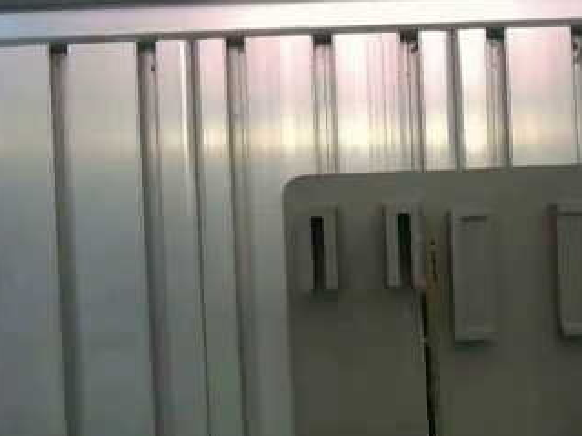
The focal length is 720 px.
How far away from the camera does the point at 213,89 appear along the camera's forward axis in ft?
1.106

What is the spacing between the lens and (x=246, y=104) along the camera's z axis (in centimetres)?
33.6

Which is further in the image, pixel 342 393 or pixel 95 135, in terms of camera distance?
pixel 95 135

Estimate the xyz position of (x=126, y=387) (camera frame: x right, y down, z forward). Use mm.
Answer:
(-73, 77, 338)

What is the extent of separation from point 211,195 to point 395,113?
9.2 cm

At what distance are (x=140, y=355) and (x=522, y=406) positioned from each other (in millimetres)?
174

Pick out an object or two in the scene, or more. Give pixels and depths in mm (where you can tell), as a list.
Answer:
- plate (542,382): 310 mm
- ram (431,362)

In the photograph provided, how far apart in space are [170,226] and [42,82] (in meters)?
0.087

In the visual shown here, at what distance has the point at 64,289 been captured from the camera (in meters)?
0.345

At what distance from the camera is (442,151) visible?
12.75 inches

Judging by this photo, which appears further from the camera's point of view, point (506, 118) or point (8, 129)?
point (8, 129)

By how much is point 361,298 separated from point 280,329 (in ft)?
0.130

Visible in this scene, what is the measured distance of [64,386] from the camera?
342mm

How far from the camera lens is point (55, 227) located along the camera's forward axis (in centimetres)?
34.3

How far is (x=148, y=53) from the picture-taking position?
346mm

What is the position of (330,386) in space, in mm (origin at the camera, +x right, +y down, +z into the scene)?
(18, 75, 321)

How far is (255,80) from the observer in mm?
335

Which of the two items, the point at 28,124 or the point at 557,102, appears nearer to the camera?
the point at 557,102
